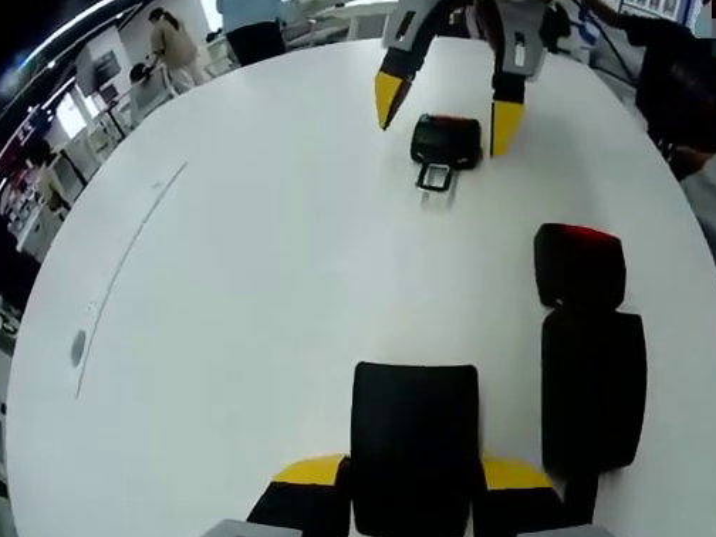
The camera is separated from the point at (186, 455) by 13.8 cm.
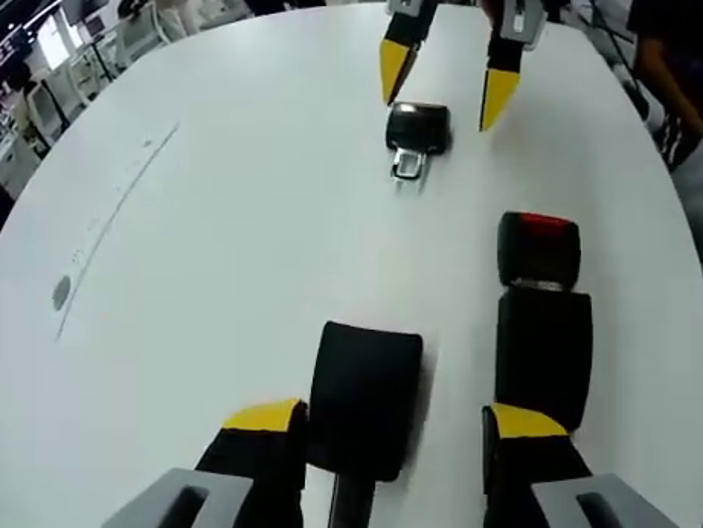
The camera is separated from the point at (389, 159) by 24.5 cm.
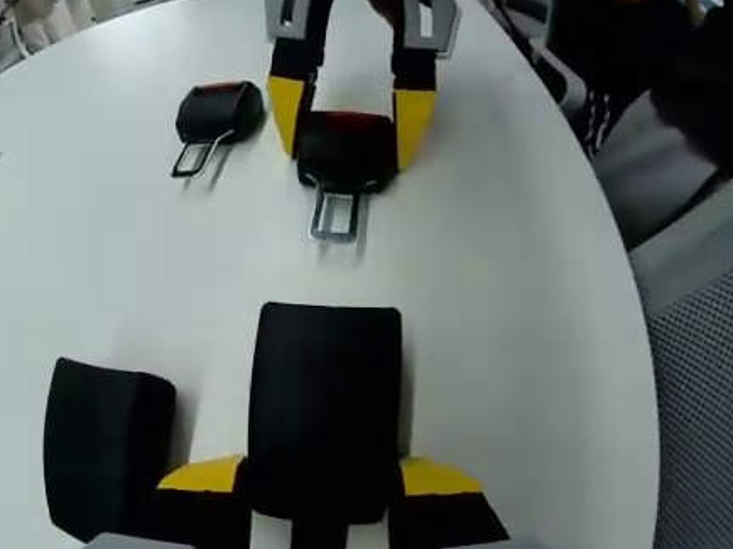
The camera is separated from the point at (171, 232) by 17.0 cm.
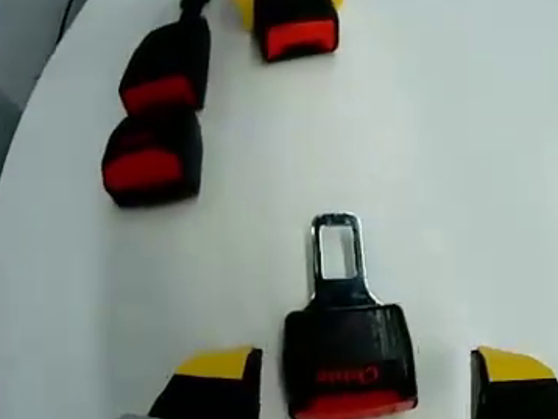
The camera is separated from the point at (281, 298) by 15.2 cm.
